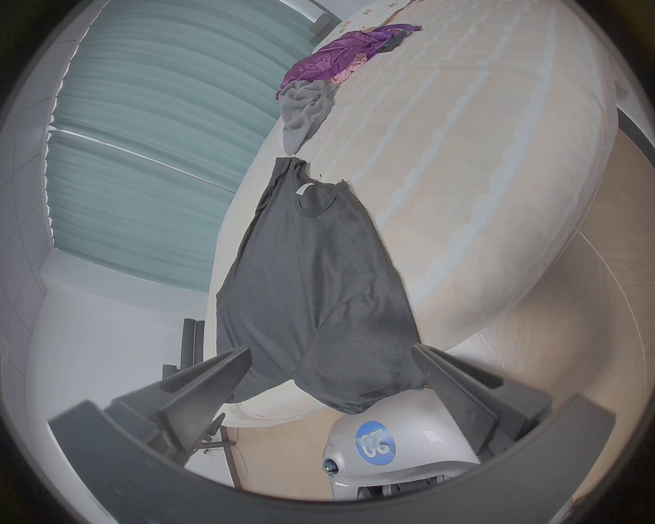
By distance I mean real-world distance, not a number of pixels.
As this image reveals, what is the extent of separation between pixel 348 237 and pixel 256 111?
1629mm

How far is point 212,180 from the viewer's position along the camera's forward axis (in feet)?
4.50

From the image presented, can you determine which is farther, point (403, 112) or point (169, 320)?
point (169, 320)

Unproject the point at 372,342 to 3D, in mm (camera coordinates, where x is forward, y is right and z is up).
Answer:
(141, 38, -69)

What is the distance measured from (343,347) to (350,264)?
8.2 centimetres

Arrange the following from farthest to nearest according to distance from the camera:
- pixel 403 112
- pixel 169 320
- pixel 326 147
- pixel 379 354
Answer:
1. pixel 169 320
2. pixel 326 147
3. pixel 403 112
4. pixel 379 354

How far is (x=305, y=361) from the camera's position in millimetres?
185

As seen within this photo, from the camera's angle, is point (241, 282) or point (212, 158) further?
point (212, 158)

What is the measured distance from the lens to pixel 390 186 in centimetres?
17.4

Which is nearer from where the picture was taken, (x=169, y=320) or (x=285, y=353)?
(x=285, y=353)

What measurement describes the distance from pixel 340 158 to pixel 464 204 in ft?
0.69

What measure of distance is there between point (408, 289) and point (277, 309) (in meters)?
0.21

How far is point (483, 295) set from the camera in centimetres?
10.3

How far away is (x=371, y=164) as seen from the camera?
0.20 metres

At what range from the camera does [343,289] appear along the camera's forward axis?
0.18m

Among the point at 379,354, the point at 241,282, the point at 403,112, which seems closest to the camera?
the point at 379,354

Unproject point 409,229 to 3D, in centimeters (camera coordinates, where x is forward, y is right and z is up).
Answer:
(14.7, 7.3, 2.9)

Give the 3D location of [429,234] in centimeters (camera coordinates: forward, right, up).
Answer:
(13.2, 8.4, 2.3)

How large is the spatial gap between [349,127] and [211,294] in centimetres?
104.1

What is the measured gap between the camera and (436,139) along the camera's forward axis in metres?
0.14

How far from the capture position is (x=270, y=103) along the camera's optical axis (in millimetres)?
1103

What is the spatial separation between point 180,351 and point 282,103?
103.25 inches

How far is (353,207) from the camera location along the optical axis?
0.20 metres
